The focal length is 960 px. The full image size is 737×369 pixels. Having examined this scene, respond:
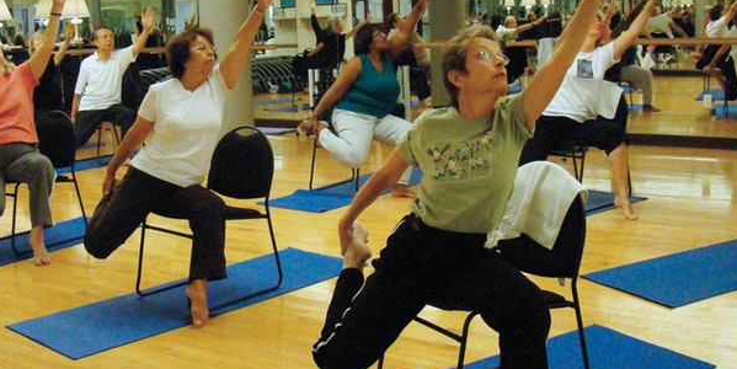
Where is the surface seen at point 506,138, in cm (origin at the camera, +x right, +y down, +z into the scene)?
(38, -13, 265)

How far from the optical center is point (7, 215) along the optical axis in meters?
6.44

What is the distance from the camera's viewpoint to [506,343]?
2.62m

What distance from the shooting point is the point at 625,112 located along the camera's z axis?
19.4ft

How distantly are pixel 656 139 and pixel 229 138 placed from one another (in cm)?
519

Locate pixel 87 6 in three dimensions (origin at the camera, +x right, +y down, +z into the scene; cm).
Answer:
(-325, -206, 1100)

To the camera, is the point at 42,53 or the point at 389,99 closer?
the point at 42,53

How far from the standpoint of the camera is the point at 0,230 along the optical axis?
5997 millimetres

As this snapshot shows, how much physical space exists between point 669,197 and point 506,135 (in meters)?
3.86

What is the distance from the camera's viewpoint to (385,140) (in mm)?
6414

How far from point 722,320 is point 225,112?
581 centimetres

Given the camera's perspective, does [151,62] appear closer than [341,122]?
No

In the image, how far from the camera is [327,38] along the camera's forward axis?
10.2 metres

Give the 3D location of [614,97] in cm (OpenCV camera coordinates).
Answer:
(150, -53, 585)

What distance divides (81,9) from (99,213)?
7288 mm

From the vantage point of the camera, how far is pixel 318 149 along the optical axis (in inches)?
356

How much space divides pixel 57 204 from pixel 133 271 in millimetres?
2147

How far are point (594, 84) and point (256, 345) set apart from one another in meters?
2.90

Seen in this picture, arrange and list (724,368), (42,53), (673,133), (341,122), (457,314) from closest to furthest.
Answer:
(724,368), (457,314), (42,53), (341,122), (673,133)

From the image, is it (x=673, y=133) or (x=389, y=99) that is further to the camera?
(x=673, y=133)

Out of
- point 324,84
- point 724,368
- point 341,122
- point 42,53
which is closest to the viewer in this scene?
point 724,368

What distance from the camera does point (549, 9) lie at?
952 centimetres

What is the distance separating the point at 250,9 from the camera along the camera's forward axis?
10.1 m
